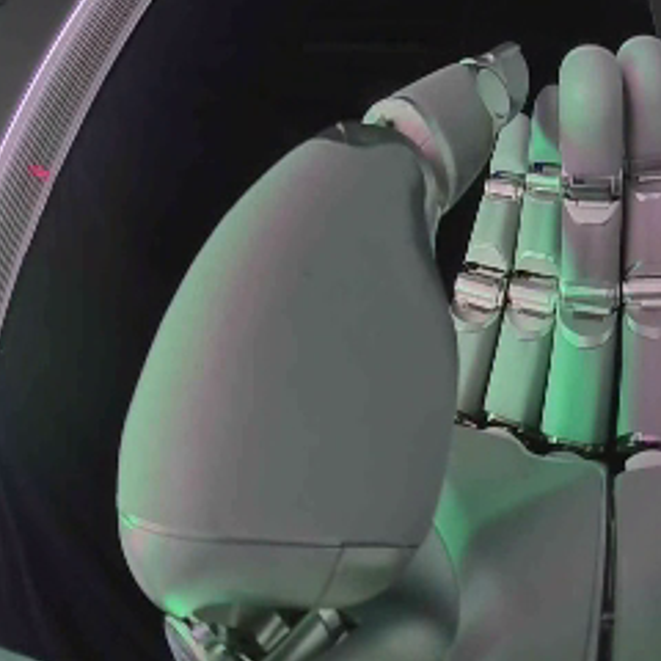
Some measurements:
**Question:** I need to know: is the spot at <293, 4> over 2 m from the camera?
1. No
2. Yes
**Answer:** 1

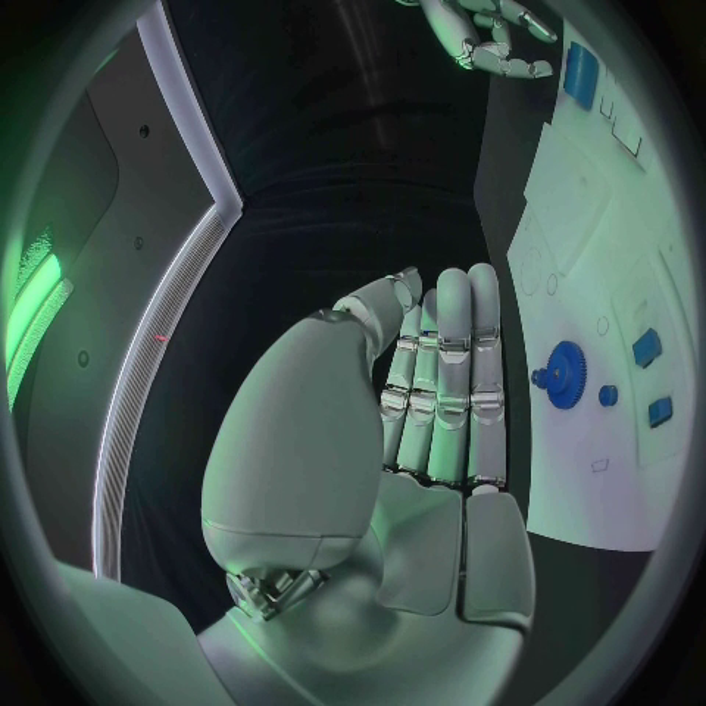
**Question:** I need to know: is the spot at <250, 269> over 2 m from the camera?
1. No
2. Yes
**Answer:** 1

